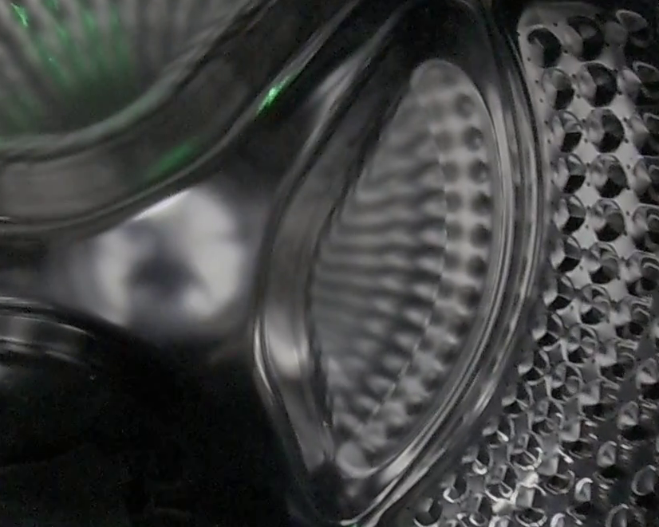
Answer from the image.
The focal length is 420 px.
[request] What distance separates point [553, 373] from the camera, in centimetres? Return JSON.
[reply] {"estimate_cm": 26.6}
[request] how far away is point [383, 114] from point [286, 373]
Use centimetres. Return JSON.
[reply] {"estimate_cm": 14.9}
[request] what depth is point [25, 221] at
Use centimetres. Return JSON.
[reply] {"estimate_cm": 15.2}
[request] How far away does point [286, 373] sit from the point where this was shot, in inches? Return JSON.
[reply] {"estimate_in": 8.3}
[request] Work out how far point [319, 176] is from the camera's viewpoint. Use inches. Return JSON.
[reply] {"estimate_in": 8.1}
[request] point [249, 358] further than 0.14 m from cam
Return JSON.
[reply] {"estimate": true}
